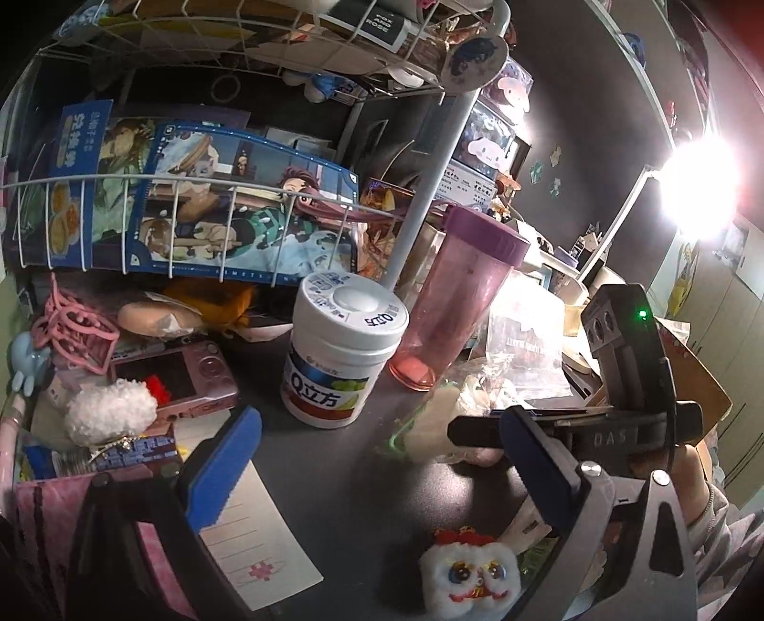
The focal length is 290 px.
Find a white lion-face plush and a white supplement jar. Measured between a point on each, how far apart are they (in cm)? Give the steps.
White lion-face plush: at (460, 568), depth ≈ 11.5 cm
White supplement jar: at (348, 322), depth ≈ 15.7 cm
Offset in the image plane ≈ 15.0 cm
Depth offset = 15.7 - 11.5 = 4.2 cm
Straight-line distance = sqrt(offset in the image plane^2 + depth offset^2) = sqrt(15.0^2 + 4.2^2) = 15.6 cm
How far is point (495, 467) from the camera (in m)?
0.223
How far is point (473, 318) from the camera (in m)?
0.239
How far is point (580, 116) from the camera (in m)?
0.420
